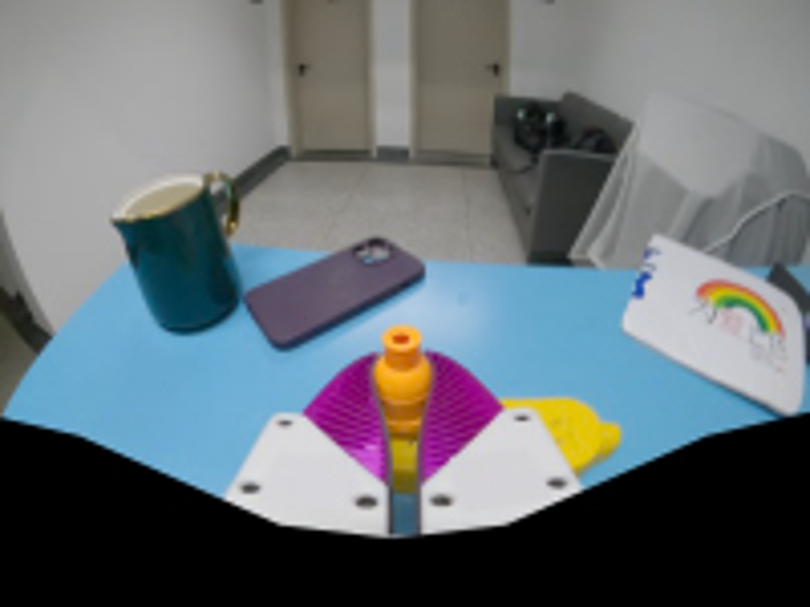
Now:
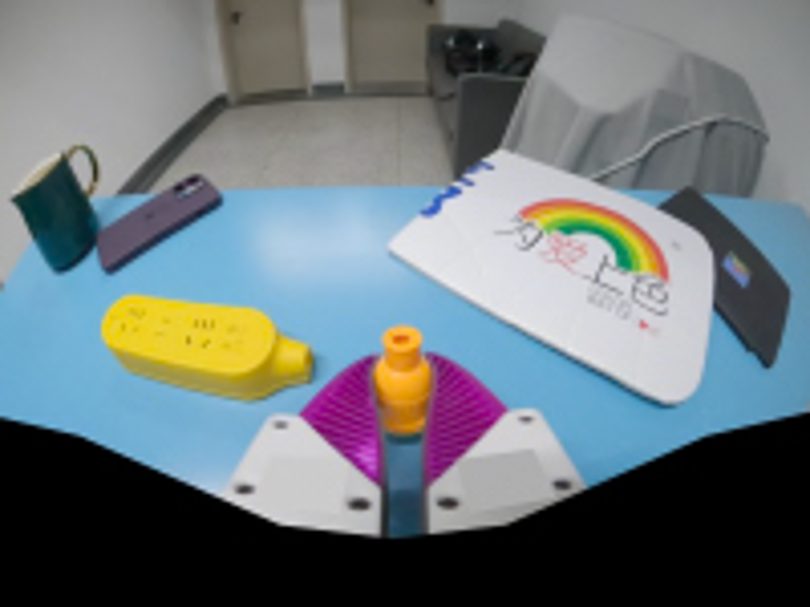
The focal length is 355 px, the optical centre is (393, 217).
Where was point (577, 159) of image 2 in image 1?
[682, 240]
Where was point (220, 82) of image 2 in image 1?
[283, 134]
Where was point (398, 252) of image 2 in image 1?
[628, 330]
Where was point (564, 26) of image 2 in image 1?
[655, 108]
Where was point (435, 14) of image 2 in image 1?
[500, 84]
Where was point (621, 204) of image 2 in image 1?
[749, 281]
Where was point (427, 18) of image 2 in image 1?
[493, 87]
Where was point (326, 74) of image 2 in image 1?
[391, 138]
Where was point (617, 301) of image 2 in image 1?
[764, 355]
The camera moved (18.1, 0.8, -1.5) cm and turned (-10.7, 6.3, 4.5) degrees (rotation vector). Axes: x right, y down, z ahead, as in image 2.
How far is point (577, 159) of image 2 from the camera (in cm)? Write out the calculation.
In image 1: (682, 240)
Lens distortion: too large to triangulate
Depth ≈ 62.9 cm
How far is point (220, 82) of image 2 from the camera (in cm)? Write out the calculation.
In image 1: (283, 134)
Lens distortion: too large to triangulate
Depth ≈ 318.1 cm
